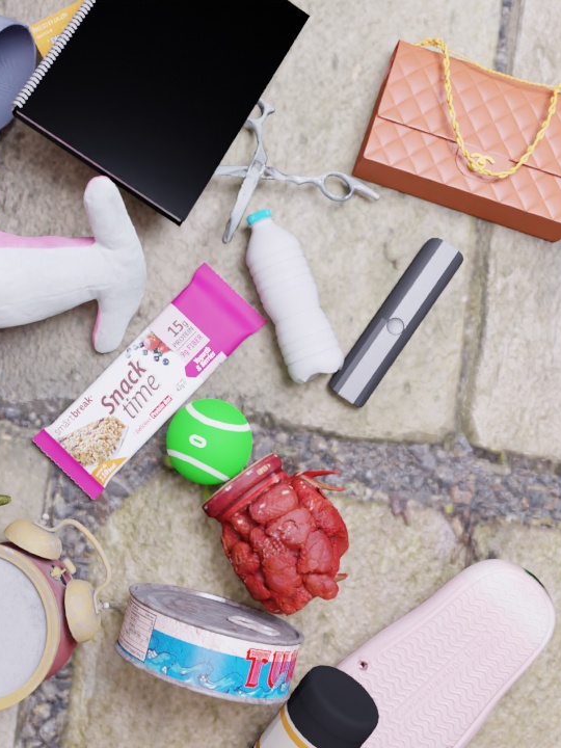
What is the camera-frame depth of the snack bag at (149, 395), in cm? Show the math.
Edges: (235, 291), (63, 471)
Actual size across the view ~ 19.7 cm
Size in the image = sqrt((235 - 63)**2 + (471 - 291)**2) = 249 px
Focal length ~ 950 px
Depth = focal length * actual size / size in the image = 950 * 19.7 / 249 = 75.2 cm
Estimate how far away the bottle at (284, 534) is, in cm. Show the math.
Edges: (259, 460), (329, 599)
Actual size across the view ~ 11.7 cm
Size in the image = sqrt((329 - 259)**2 + (599 - 460)**2) = 156 px
Depth = focal length * actual size / size in the image = 950 * 11.7 / 156 = 71.2 cm
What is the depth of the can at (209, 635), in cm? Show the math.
Edges: (122, 621), (295, 664)
Actual size across the view ~ 12.8 cm
Size in the image = sqrt((295 - 122)**2 + (664 - 621)**2) = 178 px
Depth = focal length * actual size / size in the image = 950 * 12.8 / 178 = 68.3 cm
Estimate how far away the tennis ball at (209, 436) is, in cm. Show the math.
Edges: (165, 441), (252, 441)
Actual size across the view ~ 6.6 cm
Size in the image = 252 - 165 = 87 px
Depth = focal length * actual size / size in the image = 950 * 6.6 / 87 = 72.1 cm
